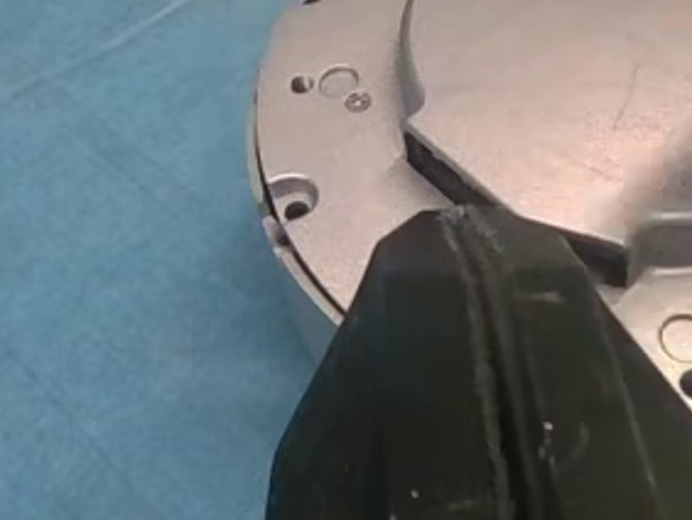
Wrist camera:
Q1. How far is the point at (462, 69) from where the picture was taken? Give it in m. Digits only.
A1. 0.112

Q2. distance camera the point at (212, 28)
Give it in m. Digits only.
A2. 0.192

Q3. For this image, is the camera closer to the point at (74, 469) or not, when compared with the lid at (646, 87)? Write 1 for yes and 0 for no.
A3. 0

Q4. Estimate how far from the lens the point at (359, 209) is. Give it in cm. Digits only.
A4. 11.4

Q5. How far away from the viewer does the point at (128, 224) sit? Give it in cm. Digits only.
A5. 16.3

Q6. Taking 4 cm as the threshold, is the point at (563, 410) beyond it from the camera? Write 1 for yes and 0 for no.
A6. 1

